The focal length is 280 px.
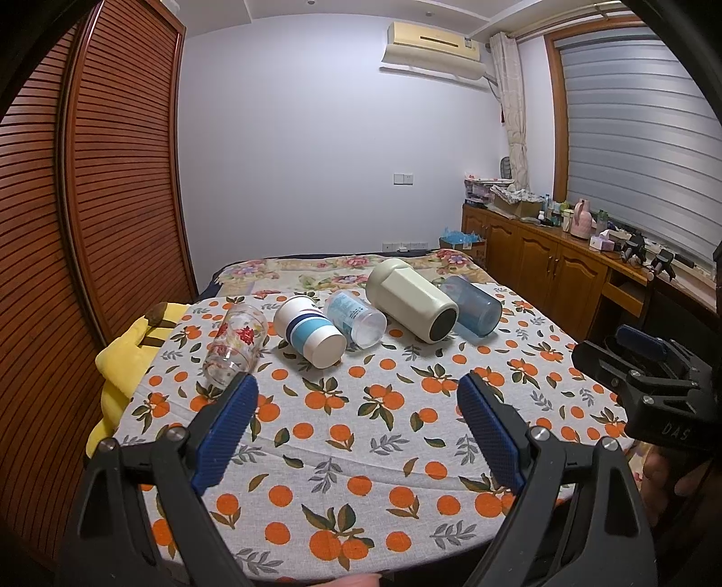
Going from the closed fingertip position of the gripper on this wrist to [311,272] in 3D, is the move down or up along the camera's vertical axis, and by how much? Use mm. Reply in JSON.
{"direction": "up", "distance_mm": 174}

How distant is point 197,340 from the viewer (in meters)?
0.379

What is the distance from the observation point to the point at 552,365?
1.078 feet

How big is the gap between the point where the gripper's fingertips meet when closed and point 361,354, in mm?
242

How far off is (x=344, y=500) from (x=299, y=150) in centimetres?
223.3

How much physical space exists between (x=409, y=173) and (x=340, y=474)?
2340 mm

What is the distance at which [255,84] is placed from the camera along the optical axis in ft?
5.170

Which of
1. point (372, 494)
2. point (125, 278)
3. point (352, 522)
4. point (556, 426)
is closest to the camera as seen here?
point (352, 522)

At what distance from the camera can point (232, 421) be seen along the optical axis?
86mm

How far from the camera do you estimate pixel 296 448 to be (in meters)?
0.231

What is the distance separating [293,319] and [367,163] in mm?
2061

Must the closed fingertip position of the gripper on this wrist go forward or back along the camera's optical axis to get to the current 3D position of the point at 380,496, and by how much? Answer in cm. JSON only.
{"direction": "forward", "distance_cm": 5.8}

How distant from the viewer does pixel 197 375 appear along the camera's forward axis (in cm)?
31.0

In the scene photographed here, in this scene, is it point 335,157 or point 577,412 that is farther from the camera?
point 335,157

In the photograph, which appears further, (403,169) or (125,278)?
(403,169)

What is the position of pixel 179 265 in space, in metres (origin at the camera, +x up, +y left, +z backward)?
(0.162, 0.839, -1.093)

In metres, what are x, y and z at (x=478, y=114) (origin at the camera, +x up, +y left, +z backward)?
(1.711, -1.097, -1.957)

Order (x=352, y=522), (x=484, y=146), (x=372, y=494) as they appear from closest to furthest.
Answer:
(x=352, y=522) < (x=372, y=494) < (x=484, y=146)

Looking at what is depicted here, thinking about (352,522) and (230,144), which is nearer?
(352,522)

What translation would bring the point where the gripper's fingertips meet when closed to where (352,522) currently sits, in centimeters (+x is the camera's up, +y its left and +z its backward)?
(-14.0, 0.5, -3.5)

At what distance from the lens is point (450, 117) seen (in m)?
1.956

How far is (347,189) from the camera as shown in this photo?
213.3cm

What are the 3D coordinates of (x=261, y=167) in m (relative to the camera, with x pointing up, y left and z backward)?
(1.044, 0.773, -1.918)

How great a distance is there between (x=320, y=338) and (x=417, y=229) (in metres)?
2.253

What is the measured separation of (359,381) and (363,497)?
150 millimetres

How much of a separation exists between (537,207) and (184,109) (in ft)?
9.371

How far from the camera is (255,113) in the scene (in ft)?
5.569
